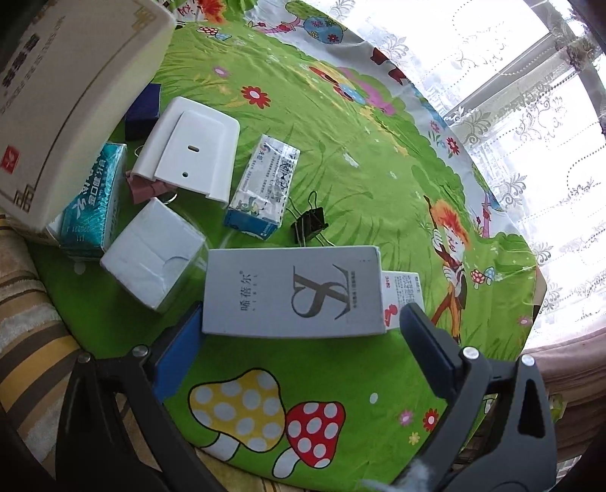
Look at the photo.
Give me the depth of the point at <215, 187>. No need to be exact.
0.12 metres
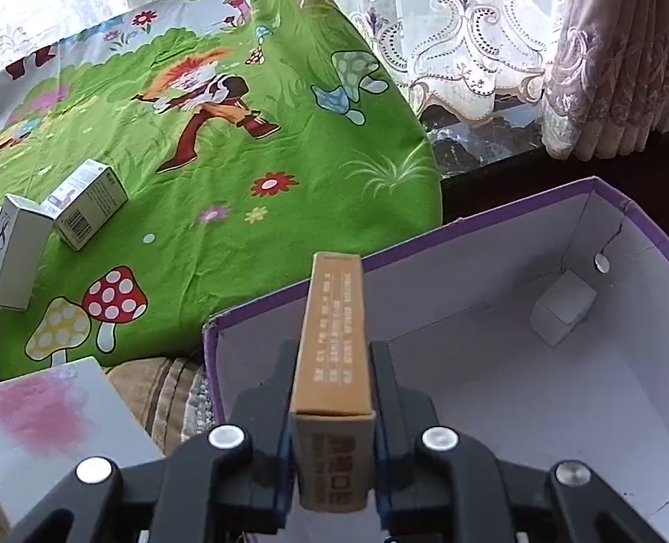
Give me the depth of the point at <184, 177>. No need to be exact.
0.37 metres
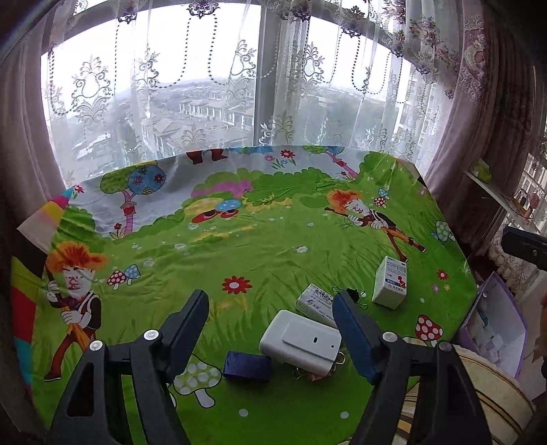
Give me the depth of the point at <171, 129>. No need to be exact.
0.45 metres
